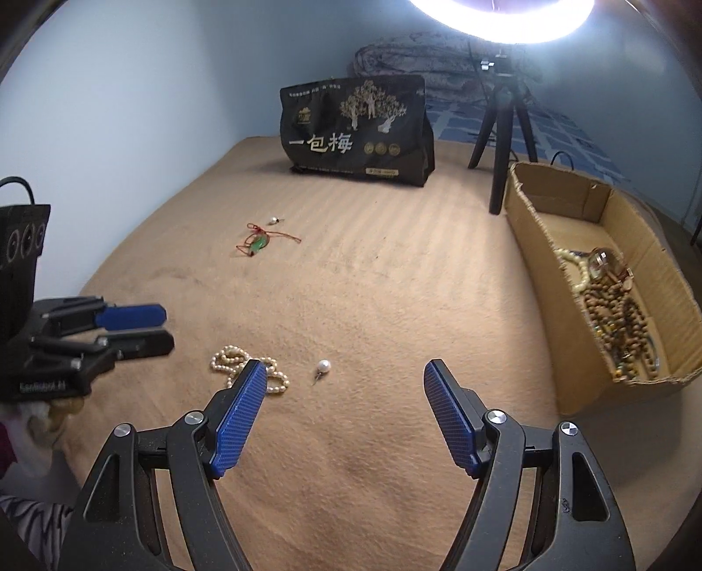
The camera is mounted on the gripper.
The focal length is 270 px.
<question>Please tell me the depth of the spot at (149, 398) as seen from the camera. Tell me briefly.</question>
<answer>The spot at (149, 398) appears at a camera distance of 18.3 centimetres.</answer>
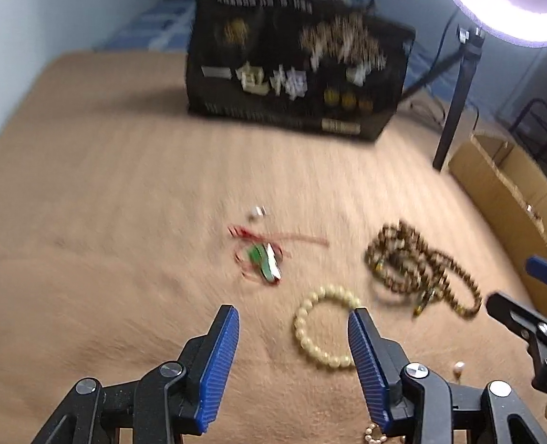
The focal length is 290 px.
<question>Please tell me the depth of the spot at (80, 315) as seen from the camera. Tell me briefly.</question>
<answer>The spot at (80, 315) appears at a camera distance of 16.1 centimetres.</answer>
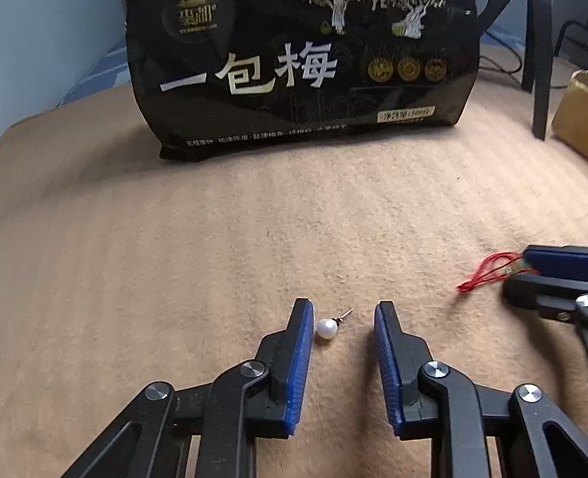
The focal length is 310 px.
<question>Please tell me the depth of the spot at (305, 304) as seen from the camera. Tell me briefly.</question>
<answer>The spot at (305, 304) appears at a camera distance of 11.7 centimetres.</answer>
